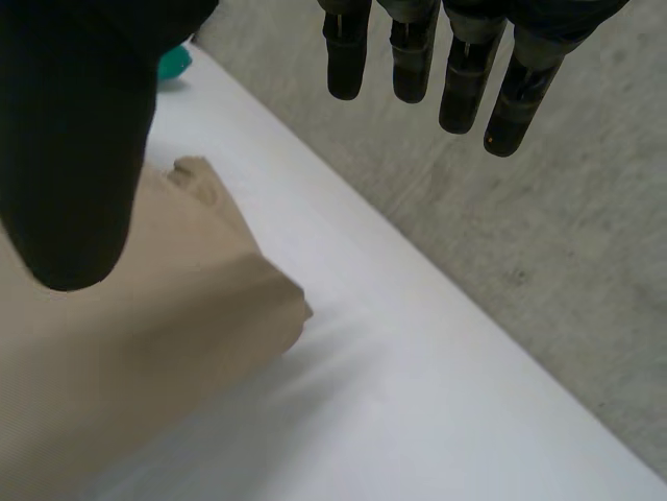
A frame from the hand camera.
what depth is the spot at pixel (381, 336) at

37.3 cm

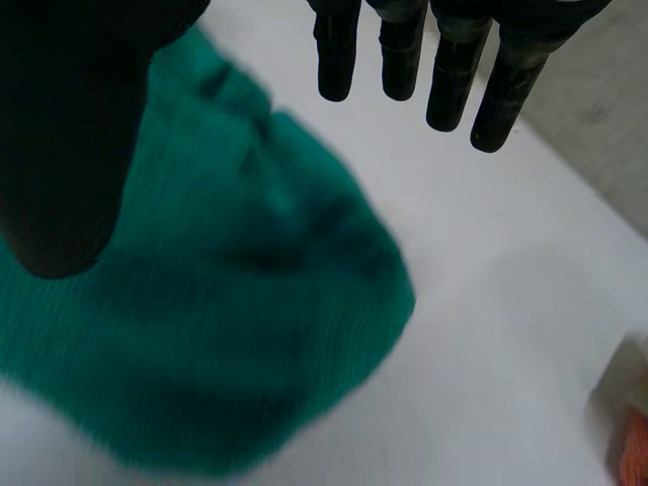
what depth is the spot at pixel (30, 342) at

16.3 cm

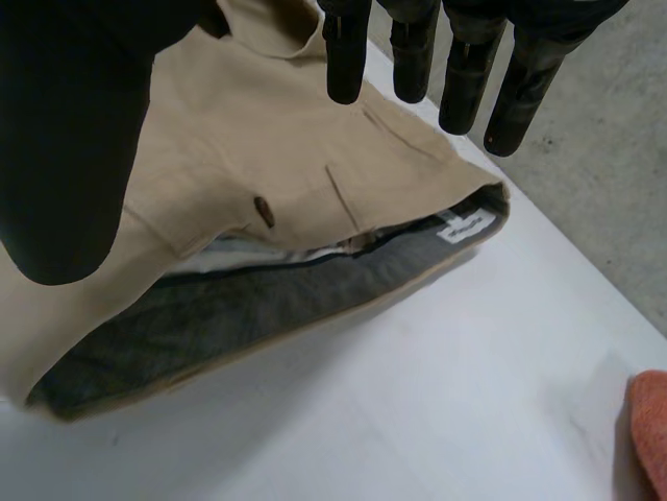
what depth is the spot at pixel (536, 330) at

35.7 cm

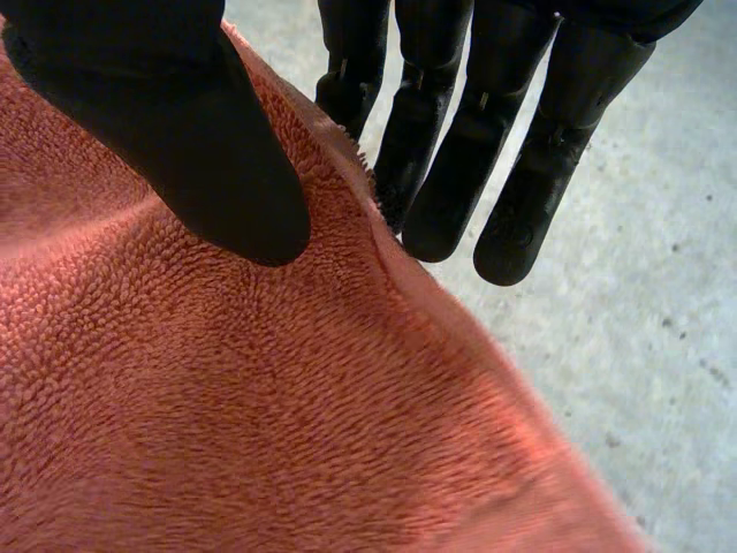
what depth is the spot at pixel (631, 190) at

69.3 cm

